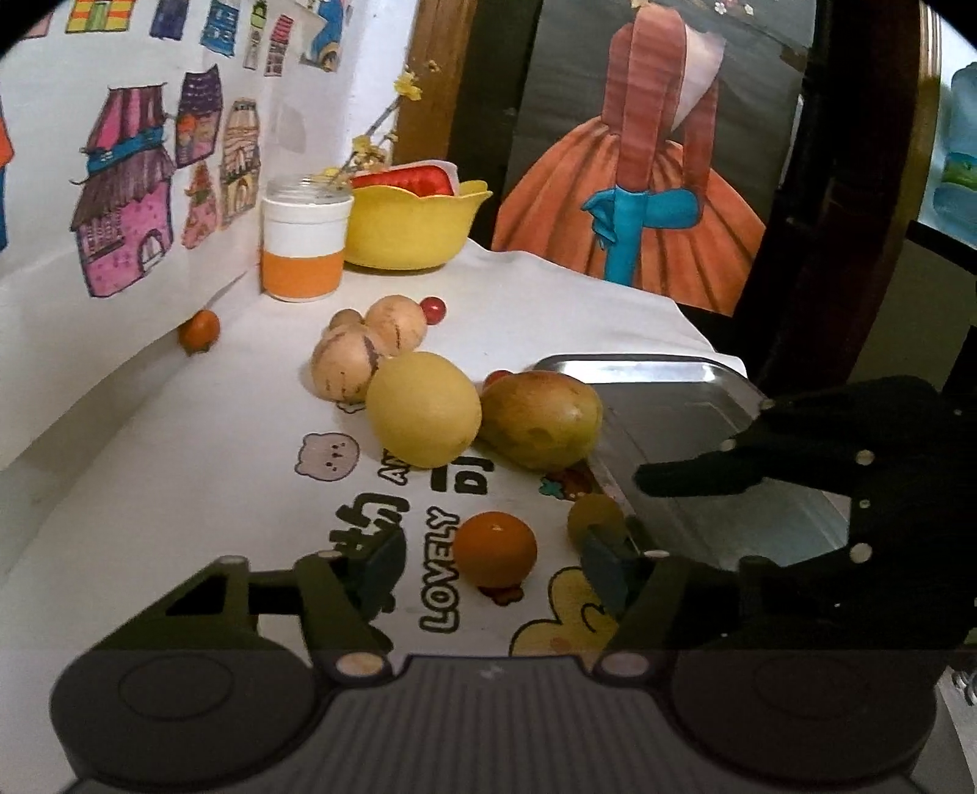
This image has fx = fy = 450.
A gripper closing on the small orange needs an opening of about 3.3 centimeters.
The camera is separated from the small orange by 16.7 centimeters.
